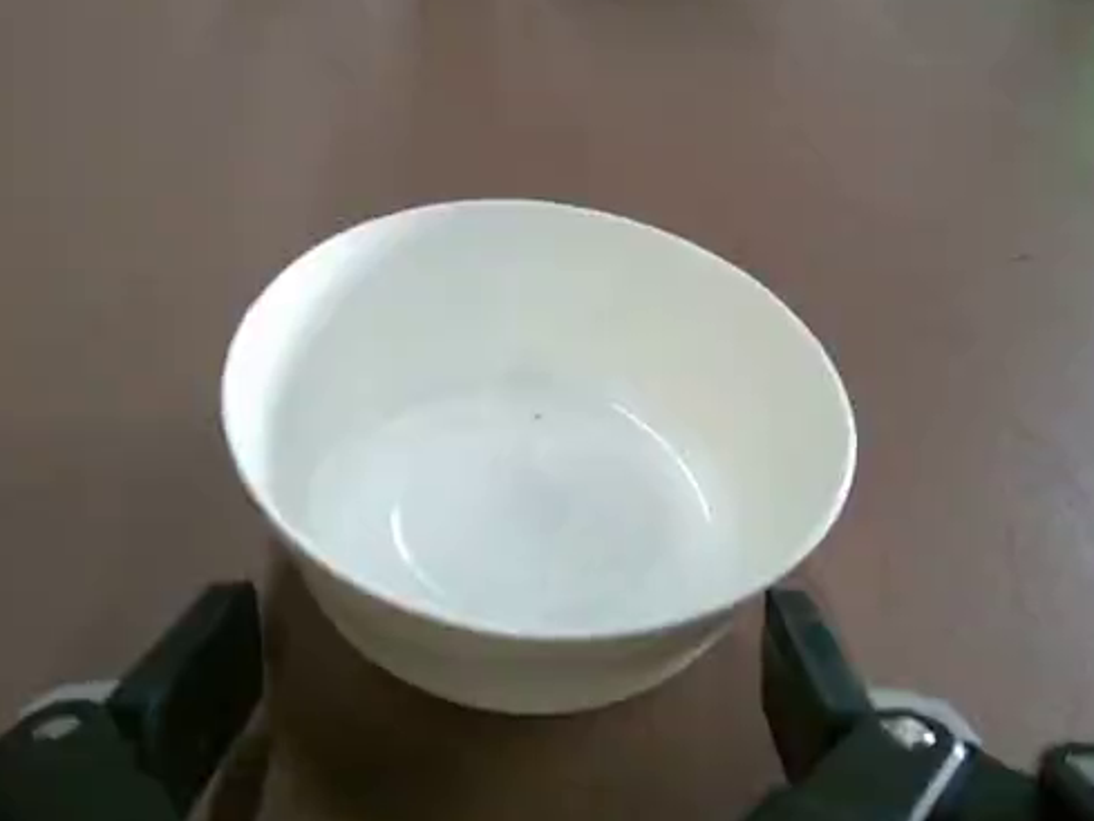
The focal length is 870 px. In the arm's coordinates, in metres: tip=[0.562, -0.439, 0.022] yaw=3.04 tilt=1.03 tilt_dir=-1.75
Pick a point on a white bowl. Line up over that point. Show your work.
White bowl: at (531, 441)
Where the gripper would land: (505, 642)
Gap right in the image ≈ 0.002 m
Gap up in the image ≈ 0.047 m
Image right, in the arm's axes = (cos(yaw), sin(yaw)) = (cos(3.04), sin(3.04)) = (-0.995, 0.101)
Image up, in the arm's axes = (-sin(yaw), cos(yaw)) = (-0.101, -0.995)
Move = gap right × image right + gap up × image up = 0.002 × (-0.995, 0.101) + 0.047 × (-0.101, -0.995) = (-0.007, -0.047) m
Target = tip + move = (0.562, -0.439) + (-0.007, -0.047) = (0.555, -0.486) m
Length of the move = √((-0.007)² + (-0.047)²) = 0.048 m
Already lined up (within 0.02 m)? 0.048 ≥ 0.02, so no
